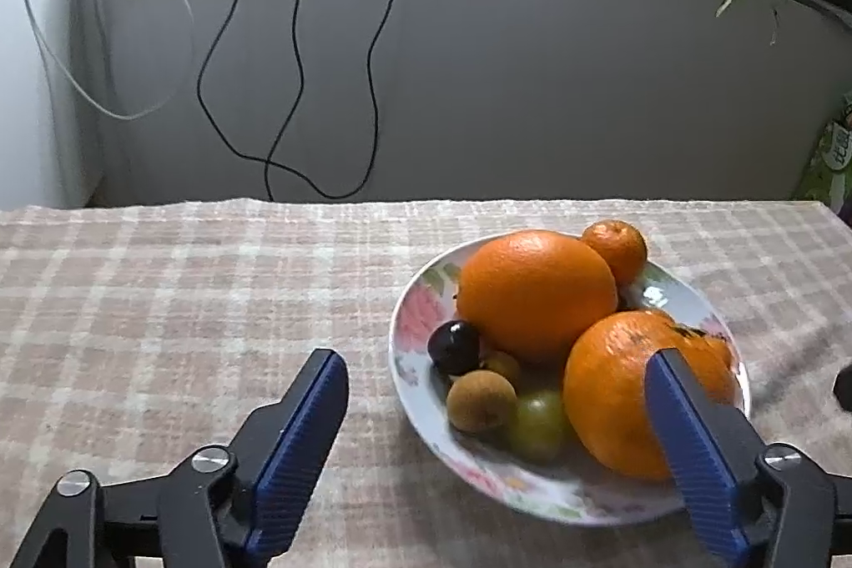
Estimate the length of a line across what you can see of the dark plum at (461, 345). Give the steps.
Physical span ≈ 2.3 cm
Endpoints: (431, 358), (480, 337)
Span in the image = sqrt((480 - 431)^2 + (358 - 337)^2) = 53 px
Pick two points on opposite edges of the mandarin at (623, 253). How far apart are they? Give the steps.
Physical span ≈ 3.7 cm
Endpoints: (599, 221), (640, 275)
Span in the image = sqrt((640 - 599)^2 + (275 - 221)^2) = 68 px
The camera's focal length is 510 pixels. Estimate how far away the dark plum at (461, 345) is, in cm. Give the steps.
Distance = focal length * physical span / span in the image = 510 * 2.3 / 53 = 22.1 cm
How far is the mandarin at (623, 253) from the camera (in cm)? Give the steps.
Distance = focal length * physical span / span in the image = 510 * 3.7 / 68 = 27.8 cm
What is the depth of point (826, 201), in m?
0.845
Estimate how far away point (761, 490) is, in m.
0.070
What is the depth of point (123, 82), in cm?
48.9
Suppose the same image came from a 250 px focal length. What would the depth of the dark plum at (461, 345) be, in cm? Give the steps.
Distance = focal length * physical span / span in the image = 250 * 2.3 / 53 = 10.8 cm
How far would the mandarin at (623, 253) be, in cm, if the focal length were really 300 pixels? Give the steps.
Distance = focal length * physical span / span in the image = 300 * 3.7 / 68 = 16.3 cm
